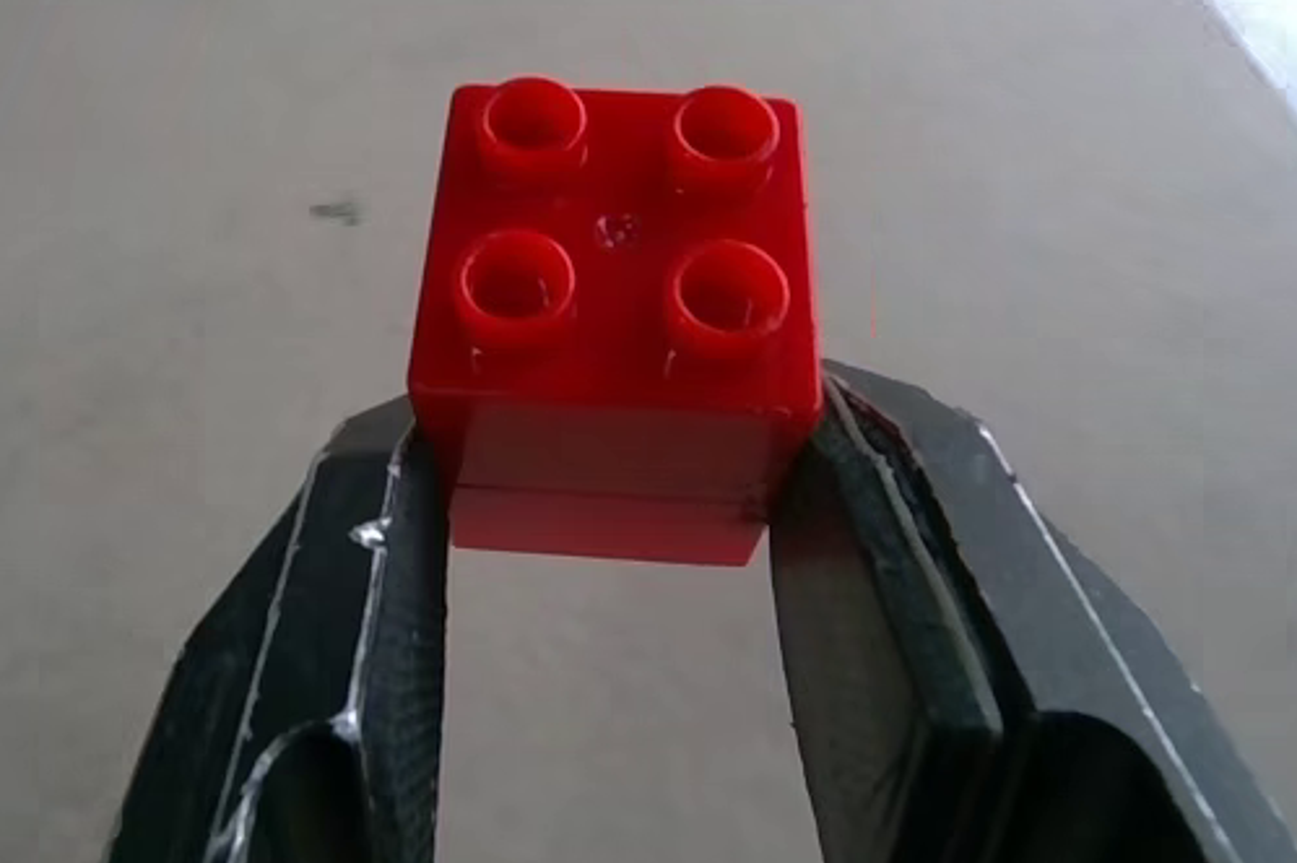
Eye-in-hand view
Along the camera's viewing axis, the red cube is 8.1 cm out.
A grasp on the red cube requires a jaw opening of about 3.1 cm.
